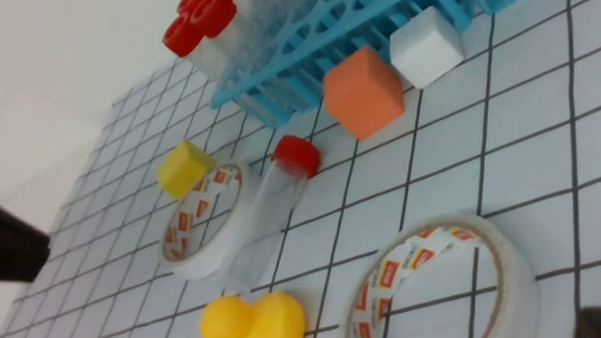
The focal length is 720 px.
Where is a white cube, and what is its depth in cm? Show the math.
Pixel: (429, 49)
Opposite edges: (396, 71), (454, 27)
Span in the image = √((454 - 396)² + (71 - 27)²) = 73 px
Physical span ≈ 4.3 cm
Distance = focal length · physical span / span in the image = 720 · 4.3 / 73 = 42.4 cm
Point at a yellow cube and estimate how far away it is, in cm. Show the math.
Pixel: (186, 169)
Opposite edges: (162, 189), (202, 150)
Span in the image = √((202 - 162)² + (189 - 150)²) = 56 px
Physical span ≈ 4.1 cm
Distance = focal length · physical span / span in the image = 720 · 4.1 / 56 = 52.7 cm
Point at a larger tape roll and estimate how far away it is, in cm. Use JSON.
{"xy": [440, 318], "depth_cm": 31.7}
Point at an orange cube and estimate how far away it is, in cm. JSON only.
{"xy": [365, 93], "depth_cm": 41.4}
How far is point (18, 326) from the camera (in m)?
0.658
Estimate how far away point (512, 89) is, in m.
0.373
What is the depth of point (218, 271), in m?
0.470
